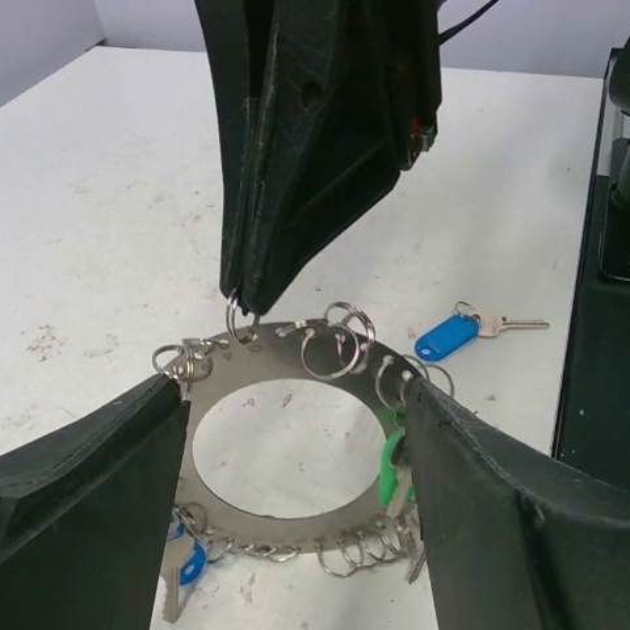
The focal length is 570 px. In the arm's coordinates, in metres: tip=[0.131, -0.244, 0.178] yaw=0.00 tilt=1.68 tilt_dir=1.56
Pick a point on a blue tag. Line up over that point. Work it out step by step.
Blue tag: pixel (458, 328)
Spot straight below the gripper: (329, 612)
Error right in the picture ~ 0.089 m
Error up in the picture ~ 0.174 m
Picture right, in the arm's axes = (cos(yaw), sin(yaw)) = (cos(0.00), sin(0.00)) = (1.000, 0.000)
Picture up, in the arm's axes = (-sin(yaw), cos(yaw)) = (0.000, 1.000)
Move = error right * picture right + error up * picture up = 0.089 * (1.000, 0.000) + 0.174 * (0.000, 1.000) = (0.089, 0.174) m
New position = tip + move = (0.131, -0.244) + (0.089, 0.174) = (0.220, -0.070) m
Length of the move = sqrt(0.089**2 + 0.174**2) = 0.195 m
Lined up before moving (within 0.02 m)? 0.195 >= 0.02, so no
